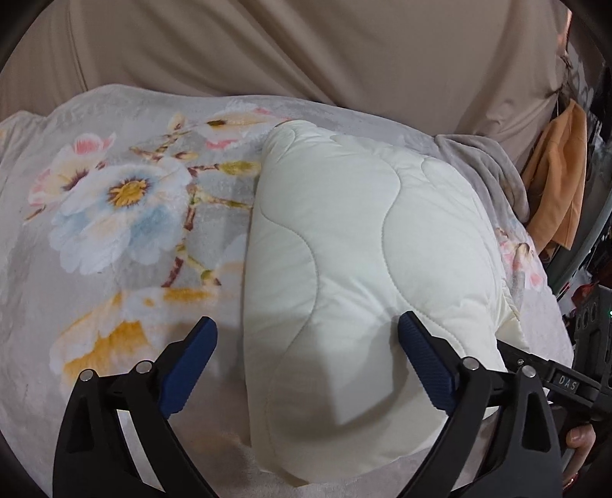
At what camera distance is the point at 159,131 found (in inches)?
13.08

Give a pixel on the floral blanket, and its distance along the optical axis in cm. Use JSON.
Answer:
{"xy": [114, 214], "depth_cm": 21.9}

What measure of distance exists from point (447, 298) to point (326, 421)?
10.2cm

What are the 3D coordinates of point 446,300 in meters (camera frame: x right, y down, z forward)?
(0.088, 0.032, 0.127)

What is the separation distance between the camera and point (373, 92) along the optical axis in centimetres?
44.0

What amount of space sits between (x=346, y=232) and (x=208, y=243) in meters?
0.150

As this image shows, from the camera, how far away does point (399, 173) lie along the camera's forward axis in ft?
0.623

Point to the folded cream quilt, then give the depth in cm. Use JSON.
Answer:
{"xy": [368, 268], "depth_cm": 13.7}

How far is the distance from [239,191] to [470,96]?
2.078ft

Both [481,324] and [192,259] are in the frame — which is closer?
[481,324]

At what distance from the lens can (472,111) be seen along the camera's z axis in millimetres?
444

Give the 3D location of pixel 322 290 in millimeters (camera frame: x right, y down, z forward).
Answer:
(9, 23, 133)

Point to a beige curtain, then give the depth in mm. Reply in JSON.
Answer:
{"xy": [306, 52], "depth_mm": 346}

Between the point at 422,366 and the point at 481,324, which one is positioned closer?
the point at 422,366

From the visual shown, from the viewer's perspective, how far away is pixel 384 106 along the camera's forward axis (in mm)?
476

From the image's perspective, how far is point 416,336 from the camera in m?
0.097

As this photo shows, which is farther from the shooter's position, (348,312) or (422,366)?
(348,312)

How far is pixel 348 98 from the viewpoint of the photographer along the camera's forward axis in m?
0.454

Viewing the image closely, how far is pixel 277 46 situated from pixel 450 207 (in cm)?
43.2

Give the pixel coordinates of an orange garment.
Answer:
(560, 180)

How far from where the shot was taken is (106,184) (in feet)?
0.793
